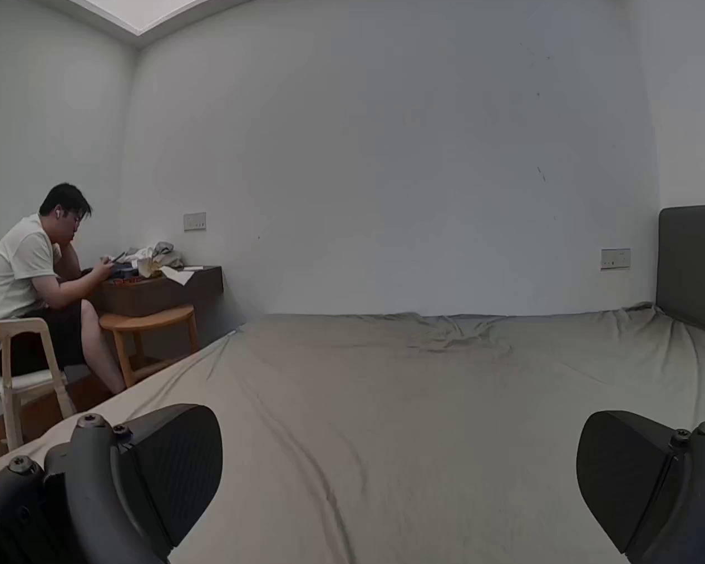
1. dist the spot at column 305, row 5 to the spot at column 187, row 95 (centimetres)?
87 cm
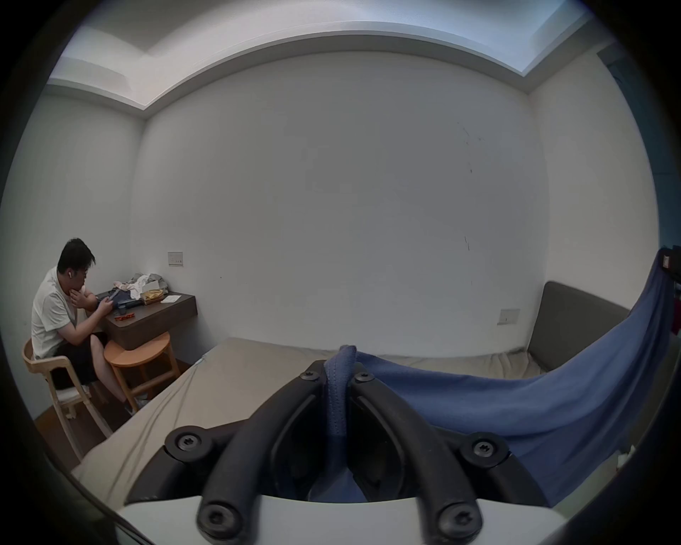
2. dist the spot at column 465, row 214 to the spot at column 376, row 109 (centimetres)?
71 cm
